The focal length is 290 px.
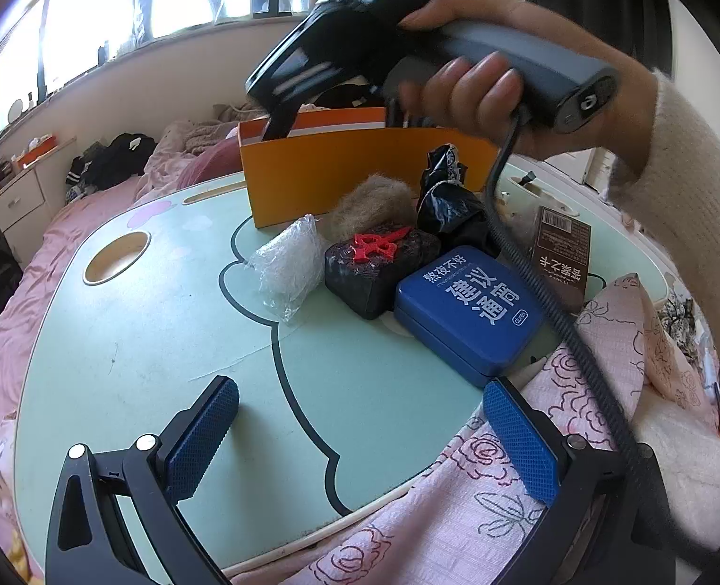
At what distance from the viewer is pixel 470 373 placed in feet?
0.40

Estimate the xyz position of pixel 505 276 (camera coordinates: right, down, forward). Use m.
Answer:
(0.078, -0.009, 0.141)

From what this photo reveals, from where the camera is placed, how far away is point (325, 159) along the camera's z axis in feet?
0.67

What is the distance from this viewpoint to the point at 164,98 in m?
0.92

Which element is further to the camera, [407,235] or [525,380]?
[407,235]

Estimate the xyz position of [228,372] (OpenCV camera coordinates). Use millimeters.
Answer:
(-65, 39, 130)

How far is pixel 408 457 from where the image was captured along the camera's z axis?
0.338ft

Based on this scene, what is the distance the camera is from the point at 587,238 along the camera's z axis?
165mm

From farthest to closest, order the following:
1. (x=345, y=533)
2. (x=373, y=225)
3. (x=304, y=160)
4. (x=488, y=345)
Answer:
(x=304, y=160), (x=373, y=225), (x=488, y=345), (x=345, y=533)

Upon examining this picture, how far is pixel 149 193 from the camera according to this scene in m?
0.64

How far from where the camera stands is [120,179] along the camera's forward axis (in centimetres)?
94.0

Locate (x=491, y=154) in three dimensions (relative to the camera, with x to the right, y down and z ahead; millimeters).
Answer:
(143, -150, 268)

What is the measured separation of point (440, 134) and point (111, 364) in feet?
1.01

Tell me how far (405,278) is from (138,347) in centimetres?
16.3

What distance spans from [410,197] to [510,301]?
0.296ft

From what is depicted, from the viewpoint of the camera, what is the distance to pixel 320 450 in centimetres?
10.5

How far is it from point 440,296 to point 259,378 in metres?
0.09

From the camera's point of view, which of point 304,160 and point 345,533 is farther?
point 304,160

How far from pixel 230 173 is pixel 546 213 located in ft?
1.20

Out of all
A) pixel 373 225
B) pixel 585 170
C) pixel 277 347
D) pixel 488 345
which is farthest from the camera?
pixel 585 170

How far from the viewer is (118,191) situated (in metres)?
0.84

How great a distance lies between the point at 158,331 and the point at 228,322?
1.92 inches
